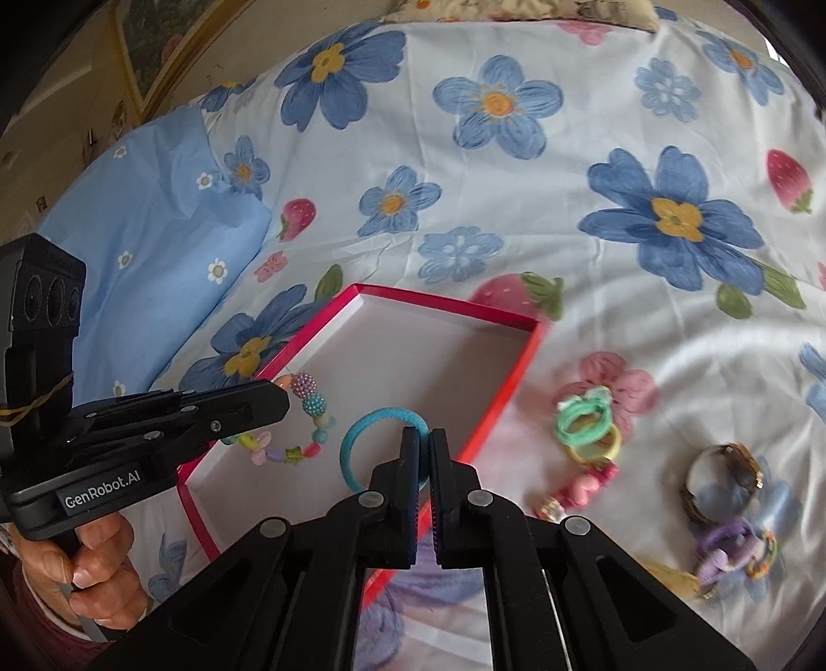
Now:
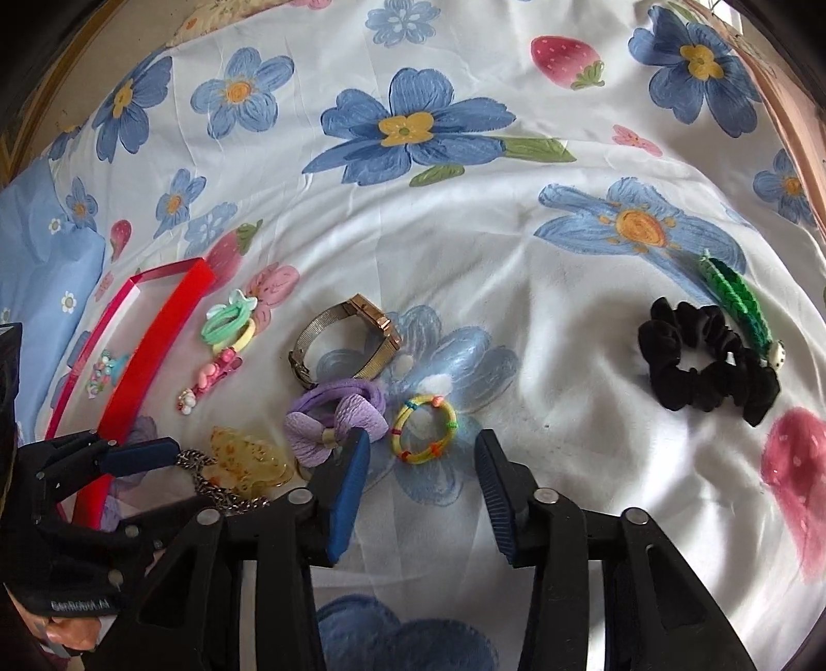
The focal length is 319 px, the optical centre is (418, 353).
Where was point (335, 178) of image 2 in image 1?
[630, 258]
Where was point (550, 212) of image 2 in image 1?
[809, 376]
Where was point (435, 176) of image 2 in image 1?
[733, 302]
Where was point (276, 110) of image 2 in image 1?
[545, 142]
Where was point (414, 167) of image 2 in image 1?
[704, 277]
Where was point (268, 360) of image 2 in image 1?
[649, 483]
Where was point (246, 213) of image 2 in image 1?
[519, 256]
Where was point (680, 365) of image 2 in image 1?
out of view
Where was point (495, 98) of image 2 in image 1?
[740, 206]
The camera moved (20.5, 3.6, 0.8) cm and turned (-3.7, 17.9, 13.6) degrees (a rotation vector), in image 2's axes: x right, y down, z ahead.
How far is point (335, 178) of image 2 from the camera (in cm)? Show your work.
Same point in image 1: (630, 258)
Lens distortion: too large to triangulate
Estimated depth ≈ 32.4 cm
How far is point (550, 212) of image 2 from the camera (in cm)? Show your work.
Same point in image 1: (809, 376)
Lens distortion: too large to triangulate
Estimated depth ≈ 20.7 cm
